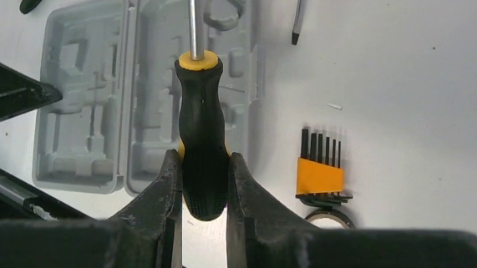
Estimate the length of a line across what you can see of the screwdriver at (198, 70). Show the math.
Physical span ≈ 1.7 cm
Endpoints: (176, 72), (222, 68)
Span in the image = √((222 - 176)² + (72 - 68)²) = 46 px
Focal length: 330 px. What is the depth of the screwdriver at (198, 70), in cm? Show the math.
Distance = focal length · physical span / span in the image = 330 · 1.7 / 46 = 12.2 cm
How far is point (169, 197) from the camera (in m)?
0.092
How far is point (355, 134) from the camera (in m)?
0.245
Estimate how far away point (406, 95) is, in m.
0.231
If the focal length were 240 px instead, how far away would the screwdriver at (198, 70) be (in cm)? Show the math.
Distance = focal length · physical span / span in the image = 240 · 1.7 / 46 = 8.9 cm
